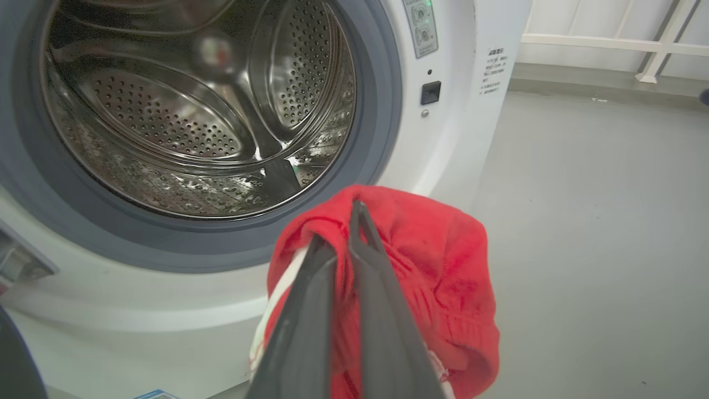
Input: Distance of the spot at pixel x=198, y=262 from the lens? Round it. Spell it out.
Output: thirty-one centimetres
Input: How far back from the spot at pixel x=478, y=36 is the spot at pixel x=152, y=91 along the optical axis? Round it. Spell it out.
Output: twenty-six centimetres
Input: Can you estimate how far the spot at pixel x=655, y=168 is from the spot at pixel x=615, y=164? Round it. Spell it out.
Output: fourteen centimetres
